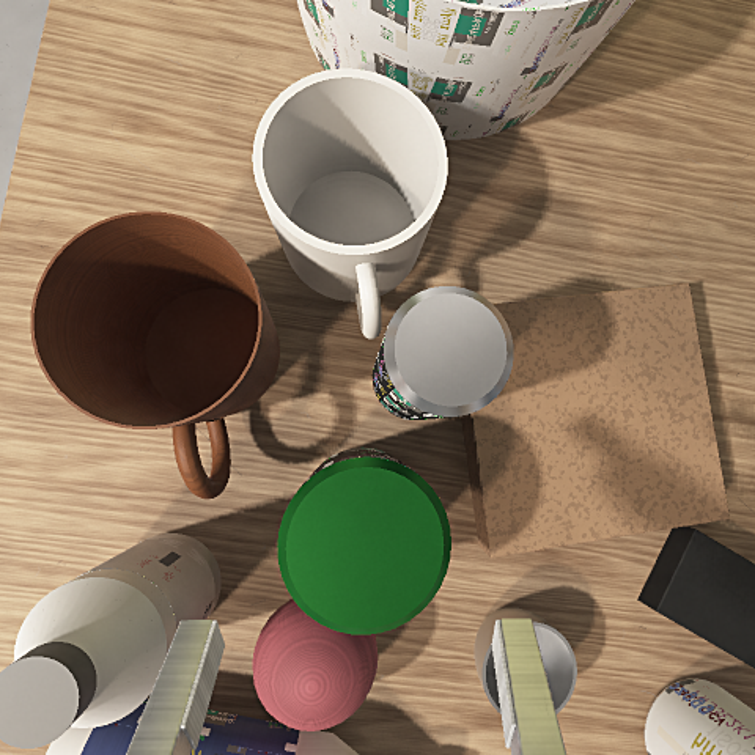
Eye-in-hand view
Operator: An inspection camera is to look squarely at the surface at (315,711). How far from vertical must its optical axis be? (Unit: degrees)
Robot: 24
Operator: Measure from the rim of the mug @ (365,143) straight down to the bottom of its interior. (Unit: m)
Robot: 0.094
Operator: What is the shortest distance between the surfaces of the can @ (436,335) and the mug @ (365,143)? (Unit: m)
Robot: 0.005
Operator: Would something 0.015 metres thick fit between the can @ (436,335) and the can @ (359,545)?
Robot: Yes
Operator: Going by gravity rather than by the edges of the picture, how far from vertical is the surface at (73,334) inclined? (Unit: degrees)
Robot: 3
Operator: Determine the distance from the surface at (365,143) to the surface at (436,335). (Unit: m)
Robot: 0.162
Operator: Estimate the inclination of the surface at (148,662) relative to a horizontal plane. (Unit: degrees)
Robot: 58
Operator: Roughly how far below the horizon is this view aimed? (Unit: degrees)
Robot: 84
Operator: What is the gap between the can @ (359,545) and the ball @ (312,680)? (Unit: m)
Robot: 0.009
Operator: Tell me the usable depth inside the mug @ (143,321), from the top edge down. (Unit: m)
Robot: 0.104
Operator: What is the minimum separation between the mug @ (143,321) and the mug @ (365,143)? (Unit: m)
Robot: 0.024
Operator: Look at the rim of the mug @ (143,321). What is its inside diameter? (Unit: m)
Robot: 0.091
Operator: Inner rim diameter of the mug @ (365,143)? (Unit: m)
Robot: 0.082
